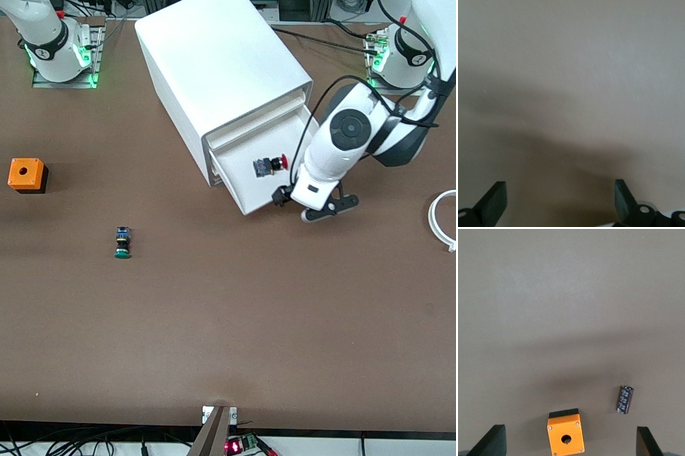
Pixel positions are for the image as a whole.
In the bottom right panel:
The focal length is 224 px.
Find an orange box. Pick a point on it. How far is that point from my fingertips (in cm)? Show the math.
Where the fingertips would meet: at (573, 432), depth ≈ 16.4 cm
Orange box: at (564, 433), depth ≈ 48.3 cm
Forward = object depth - fingertip depth = 48.3 - 16.4 = 31.9 cm
Right of the fingertips ≈ -3.9 cm
Down from the fingertips ≈ 12.1 cm
Distance = sqrt(forward^2 + right^2 + down^2) = sqrt(31.9^2 + (-3.9)^2 + 12.1^2) = 34.3 cm
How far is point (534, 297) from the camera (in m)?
0.48
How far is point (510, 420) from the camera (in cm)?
53.0
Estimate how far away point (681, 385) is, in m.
0.56
